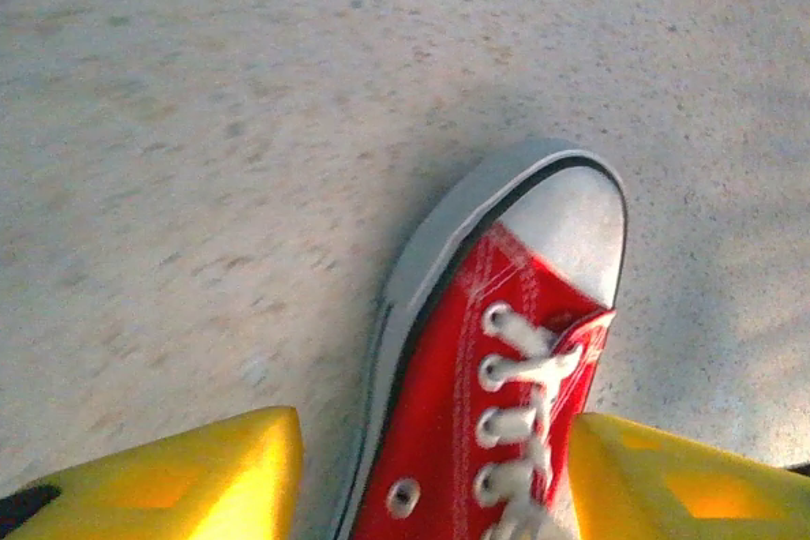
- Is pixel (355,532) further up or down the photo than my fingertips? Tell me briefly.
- Pixel (355,532) is further down in the photo.
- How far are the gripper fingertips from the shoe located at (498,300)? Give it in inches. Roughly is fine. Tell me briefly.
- The shoe located at (498,300) lies roughly 3 in from the fingertips.
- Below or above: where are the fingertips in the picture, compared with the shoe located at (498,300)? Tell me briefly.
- In the picture, the fingertips are below the shoe located at (498,300).
